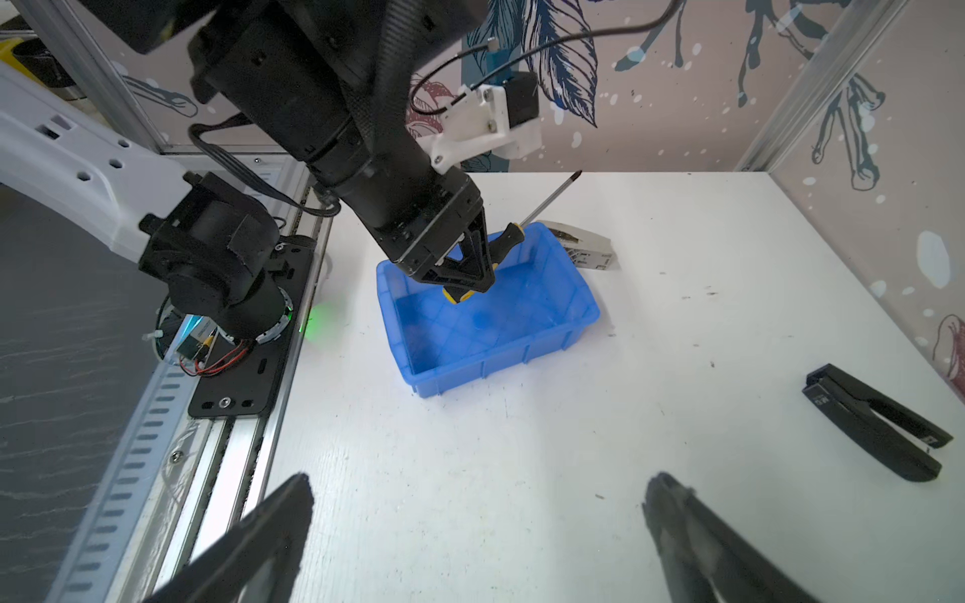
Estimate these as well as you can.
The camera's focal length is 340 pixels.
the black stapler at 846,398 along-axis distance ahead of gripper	19 centimeters
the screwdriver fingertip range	21 centimeters
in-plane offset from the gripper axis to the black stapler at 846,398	right: 36 centimeters, down: 14 centimeters
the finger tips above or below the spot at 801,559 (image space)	above
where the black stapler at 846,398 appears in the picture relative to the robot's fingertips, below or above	above
